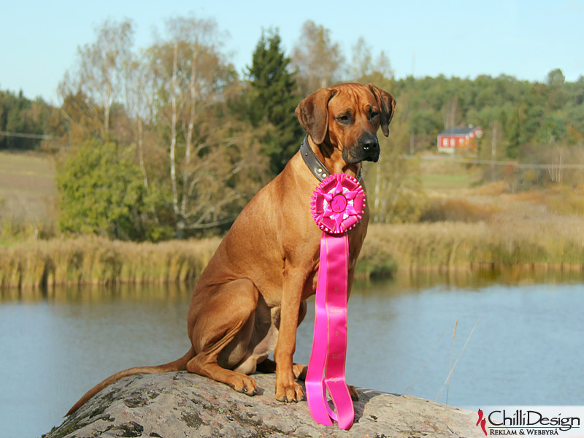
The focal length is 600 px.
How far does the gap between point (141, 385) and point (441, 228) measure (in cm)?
2310

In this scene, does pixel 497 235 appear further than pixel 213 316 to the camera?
Yes

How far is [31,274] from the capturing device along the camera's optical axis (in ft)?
62.2

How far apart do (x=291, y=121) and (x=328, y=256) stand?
34630 millimetres

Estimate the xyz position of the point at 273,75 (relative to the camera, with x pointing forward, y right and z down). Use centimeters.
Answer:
(3934, -122, -942)

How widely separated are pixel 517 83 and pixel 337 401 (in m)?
54.6

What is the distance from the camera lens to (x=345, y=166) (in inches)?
174

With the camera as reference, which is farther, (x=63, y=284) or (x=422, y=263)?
(x=422, y=263)

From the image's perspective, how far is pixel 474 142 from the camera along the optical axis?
50844 millimetres

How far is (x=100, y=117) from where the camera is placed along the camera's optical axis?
109 ft

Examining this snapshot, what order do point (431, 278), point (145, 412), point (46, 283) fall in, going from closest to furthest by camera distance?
point (145, 412) → point (46, 283) → point (431, 278)

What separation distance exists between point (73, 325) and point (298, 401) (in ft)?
42.3

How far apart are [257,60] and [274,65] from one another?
1.24 metres

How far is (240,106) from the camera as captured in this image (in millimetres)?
38031

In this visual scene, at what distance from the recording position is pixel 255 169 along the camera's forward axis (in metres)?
33.8

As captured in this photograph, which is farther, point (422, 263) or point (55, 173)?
point (55, 173)

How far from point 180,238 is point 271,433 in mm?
26658

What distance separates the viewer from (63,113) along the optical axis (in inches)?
1304

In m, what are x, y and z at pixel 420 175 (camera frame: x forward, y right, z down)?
(36.81, 7.92, -2.67)

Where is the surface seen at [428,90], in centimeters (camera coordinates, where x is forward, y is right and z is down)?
(6925, 1582, -1481)

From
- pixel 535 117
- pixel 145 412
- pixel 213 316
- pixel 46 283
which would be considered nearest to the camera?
pixel 145 412

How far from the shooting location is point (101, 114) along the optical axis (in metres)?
33.4

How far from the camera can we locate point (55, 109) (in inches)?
1340
